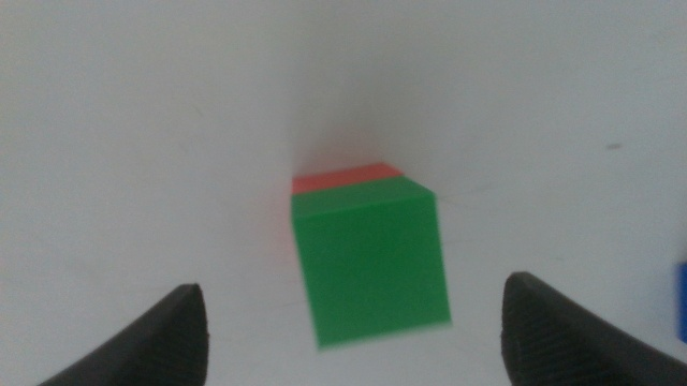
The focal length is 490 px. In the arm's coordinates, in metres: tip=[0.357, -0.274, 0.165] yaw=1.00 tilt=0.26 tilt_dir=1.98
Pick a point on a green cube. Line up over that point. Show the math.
Green cube: pixel (366, 229)
Where the gripper would land: (344, 284)
Gap right in the picture ≈ 0.007 m
Gap up in the picture ≈ 0.017 m
Picture right, in the arm's axes = (cos(yaw), sin(yaw)) = (cos(1.00), sin(1.00)) = (0.540, 0.841)
Picture up, in the arm's axes = (-sin(yaw), cos(yaw)) = (-0.841, 0.540)
Move = gap right × picture right + gap up × picture up = 0.007 × (0.540, 0.841) + 0.017 × (-0.841, 0.540) = (-0.011, 0.015) m
New position = tip + move = (0.357, -0.274) + (-0.011, 0.015) = (0.346, -0.259) m
Length of the move = √((-0.011)² + 0.015²) = 0.019 m
Already lined up (within 0.02 m)? 0.019 < 0.02, so yes
